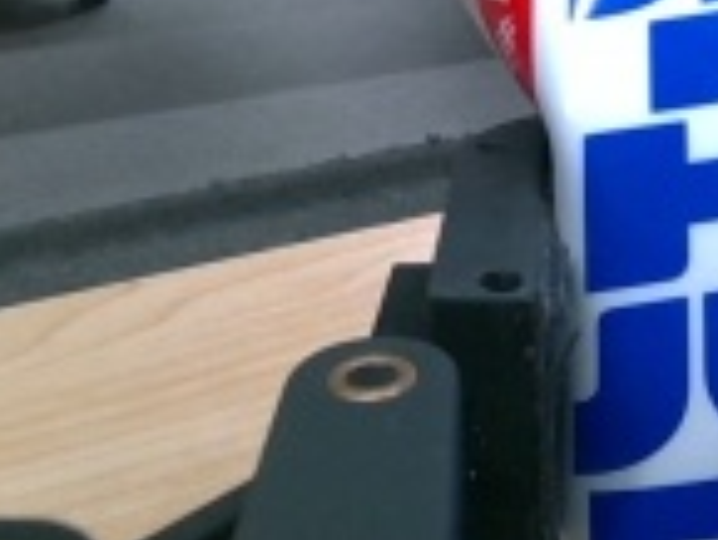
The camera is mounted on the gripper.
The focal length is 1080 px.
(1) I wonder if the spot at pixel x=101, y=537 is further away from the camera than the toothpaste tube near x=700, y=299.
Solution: yes
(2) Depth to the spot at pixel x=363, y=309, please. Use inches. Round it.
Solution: That's 15 inches.
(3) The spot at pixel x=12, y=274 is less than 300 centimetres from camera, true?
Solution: yes
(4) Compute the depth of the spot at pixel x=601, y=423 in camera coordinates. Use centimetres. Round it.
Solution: 9 centimetres or so.
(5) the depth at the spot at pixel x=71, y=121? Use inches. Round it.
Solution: The camera is 59 inches from the spot at pixel x=71, y=121.
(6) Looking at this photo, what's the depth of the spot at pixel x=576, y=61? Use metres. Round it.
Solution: Around 0.09 metres.
